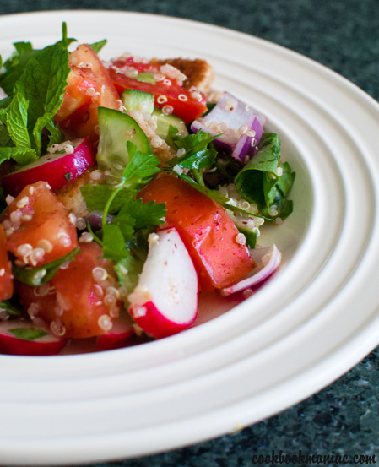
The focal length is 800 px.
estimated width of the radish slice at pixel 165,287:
15 mm
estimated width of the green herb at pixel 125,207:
21 mm
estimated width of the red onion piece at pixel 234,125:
18 mm
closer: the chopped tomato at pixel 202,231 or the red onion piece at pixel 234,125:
the chopped tomato
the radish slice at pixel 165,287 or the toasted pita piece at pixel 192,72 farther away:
the toasted pita piece
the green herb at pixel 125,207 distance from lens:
208 mm
